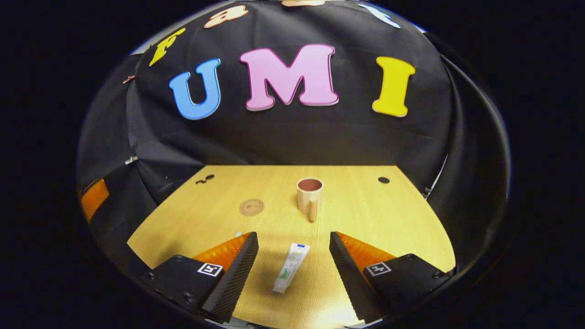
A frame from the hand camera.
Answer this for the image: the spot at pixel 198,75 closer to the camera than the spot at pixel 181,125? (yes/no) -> Yes
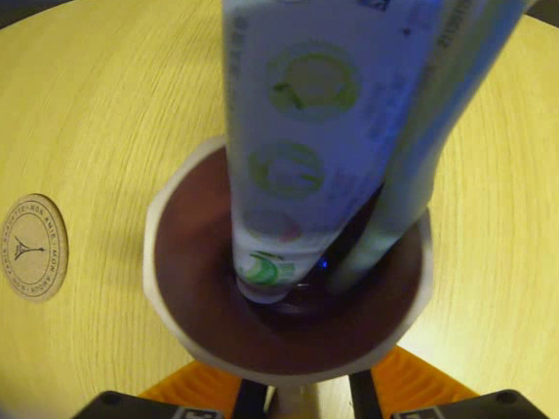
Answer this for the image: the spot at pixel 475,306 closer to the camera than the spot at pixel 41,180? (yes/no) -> Yes
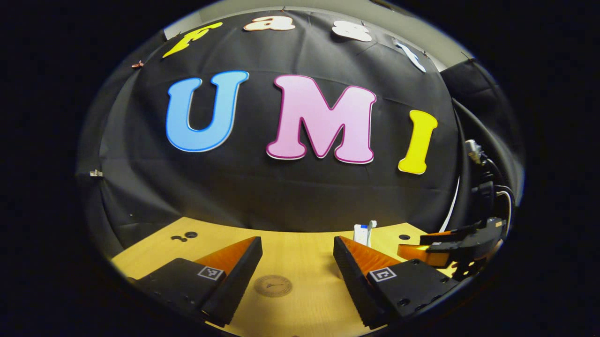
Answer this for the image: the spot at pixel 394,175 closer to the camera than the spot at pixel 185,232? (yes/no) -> No
